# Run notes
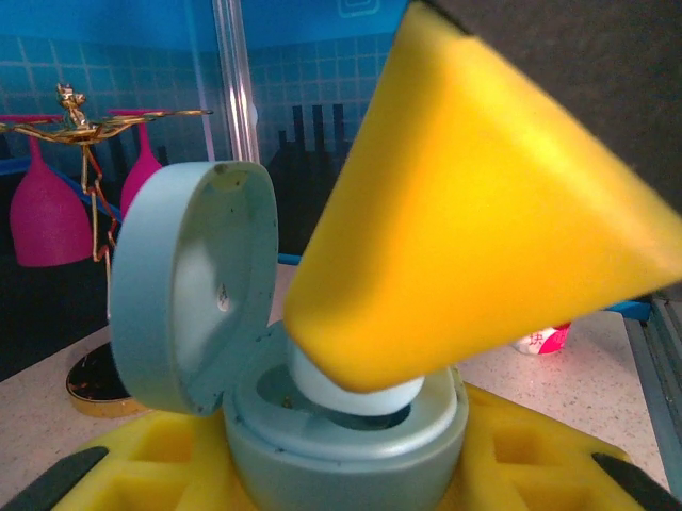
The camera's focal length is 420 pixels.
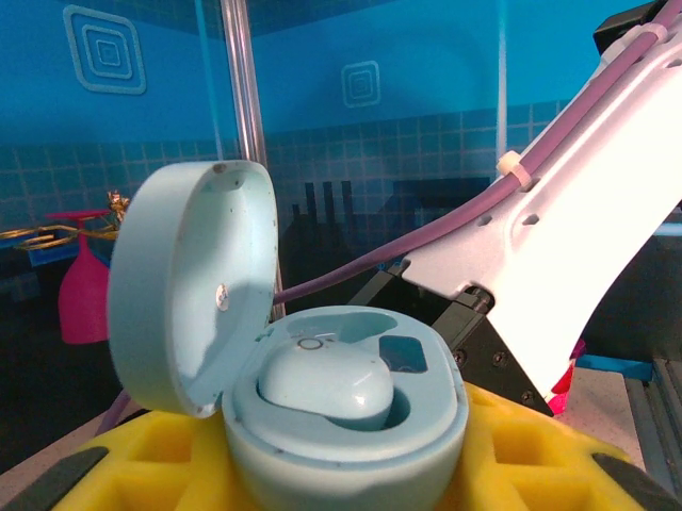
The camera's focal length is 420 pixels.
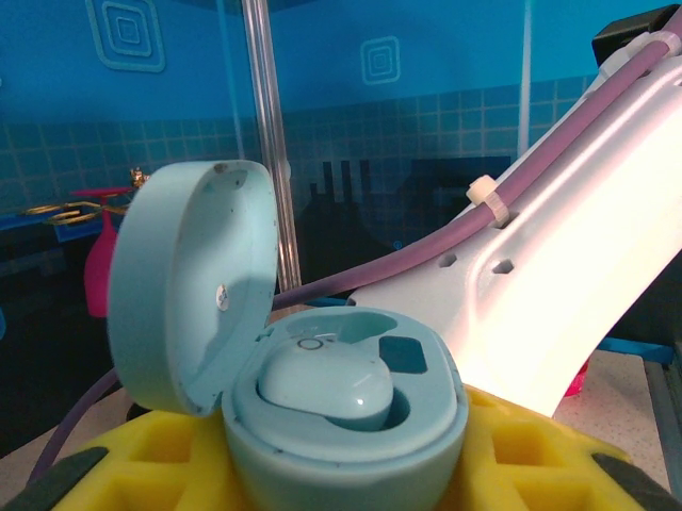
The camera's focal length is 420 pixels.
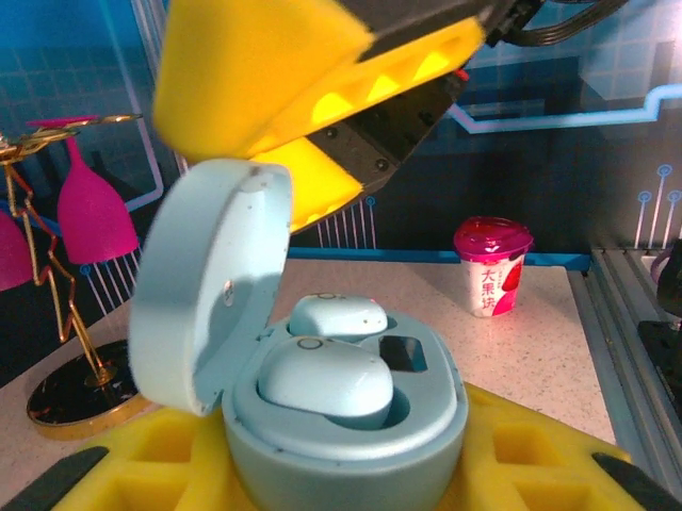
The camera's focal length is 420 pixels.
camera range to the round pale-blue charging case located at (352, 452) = 0.05 metres.
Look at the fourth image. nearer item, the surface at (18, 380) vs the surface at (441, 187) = The surface at (18, 380).
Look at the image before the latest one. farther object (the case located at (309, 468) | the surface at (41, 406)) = The surface at (41, 406).
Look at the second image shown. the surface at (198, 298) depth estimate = 0.08 metres.
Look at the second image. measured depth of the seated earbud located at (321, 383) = 0.06 metres.
